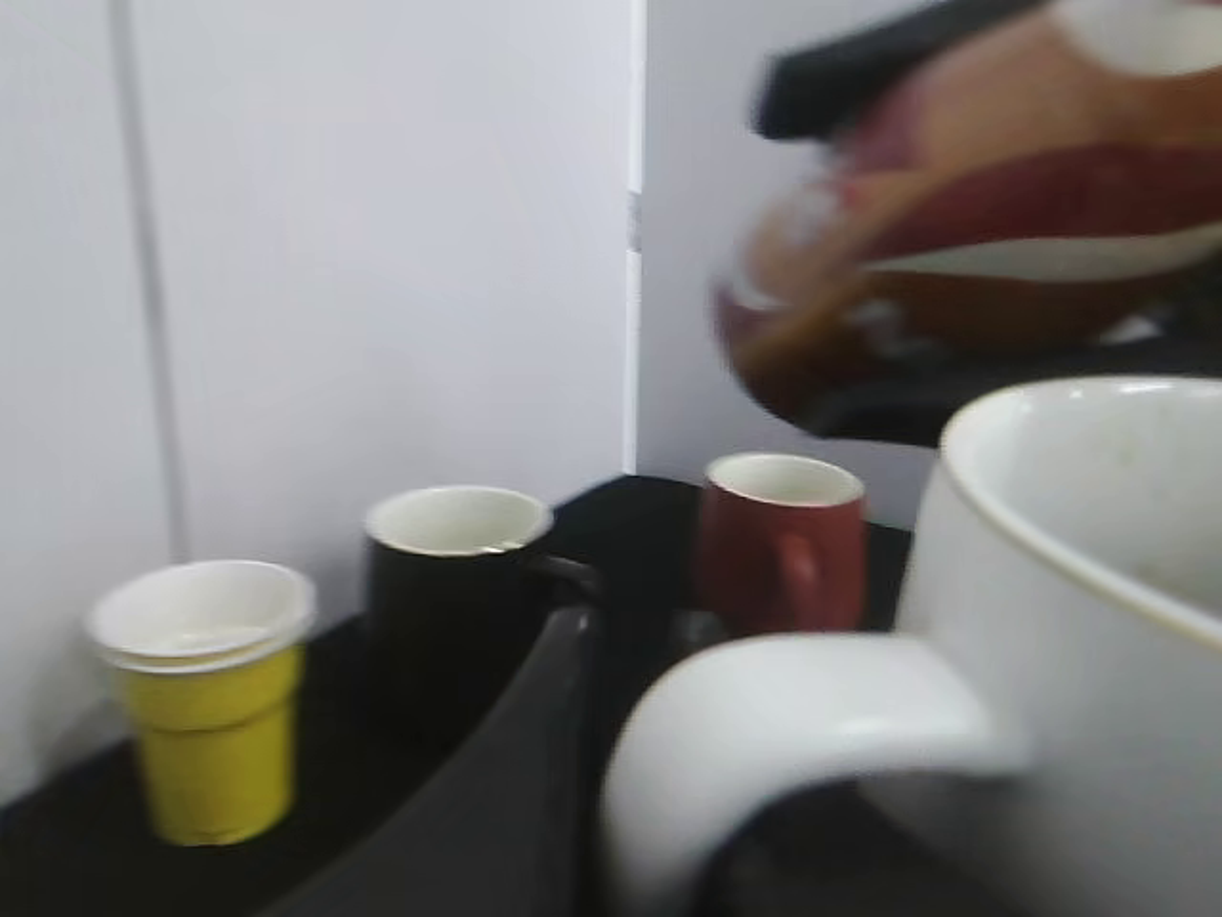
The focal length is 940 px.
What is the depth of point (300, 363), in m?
0.47
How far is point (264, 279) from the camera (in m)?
0.44
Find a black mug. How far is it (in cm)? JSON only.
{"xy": [466, 608], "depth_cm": 40.3}
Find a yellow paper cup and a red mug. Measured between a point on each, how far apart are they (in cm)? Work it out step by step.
Yellow paper cup: at (201, 694), depth ≈ 32.6 cm
Red mug: at (779, 543), depth ≈ 48.5 cm
Gap in the image plane ≈ 23.0 cm
Depth gap = 48.5 - 32.6 = 15.9 cm
Distance = √(gap in the image plane² + depth gap²) = √(23.0² + 15.9²) = 28.0 cm
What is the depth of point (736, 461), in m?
0.57
